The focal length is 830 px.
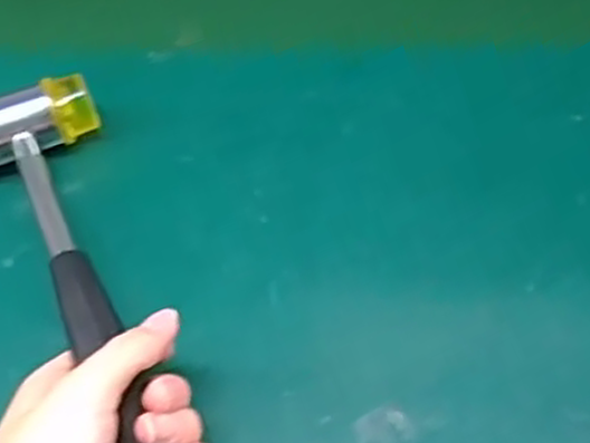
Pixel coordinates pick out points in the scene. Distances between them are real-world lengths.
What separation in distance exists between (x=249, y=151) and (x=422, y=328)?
0.14 metres

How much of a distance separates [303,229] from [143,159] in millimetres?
101

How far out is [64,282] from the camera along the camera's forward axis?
0.37 m

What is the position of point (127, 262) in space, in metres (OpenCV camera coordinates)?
(-0.083, 0.021, 0.420)

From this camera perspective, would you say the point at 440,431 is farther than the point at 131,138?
No

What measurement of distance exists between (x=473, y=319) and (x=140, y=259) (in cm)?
16.7

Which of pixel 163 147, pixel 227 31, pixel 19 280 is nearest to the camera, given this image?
pixel 19 280

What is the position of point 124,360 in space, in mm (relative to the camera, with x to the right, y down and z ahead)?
(-63, 52, 314)

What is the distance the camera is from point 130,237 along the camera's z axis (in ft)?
1.41

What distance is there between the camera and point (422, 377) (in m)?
0.37

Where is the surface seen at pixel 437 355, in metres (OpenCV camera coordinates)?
(0.065, 0.061, 0.375)

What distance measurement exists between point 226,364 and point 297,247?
70mm

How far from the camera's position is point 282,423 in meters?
0.36

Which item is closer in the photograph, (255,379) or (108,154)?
(255,379)

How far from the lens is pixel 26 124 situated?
1.436 feet

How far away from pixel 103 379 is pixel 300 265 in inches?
5.16

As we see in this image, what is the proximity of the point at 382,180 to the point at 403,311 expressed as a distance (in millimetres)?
78

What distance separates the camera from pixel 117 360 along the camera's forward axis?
1.025 feet

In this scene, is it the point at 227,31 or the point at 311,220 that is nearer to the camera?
the point at 311,220

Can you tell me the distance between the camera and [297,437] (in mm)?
355

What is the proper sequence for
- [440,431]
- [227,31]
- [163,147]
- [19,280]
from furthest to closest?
[227,31] → [163,147] → [19,280] → [440,431]

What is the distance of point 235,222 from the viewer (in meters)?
0.43

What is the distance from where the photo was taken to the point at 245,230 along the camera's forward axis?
42.3cm
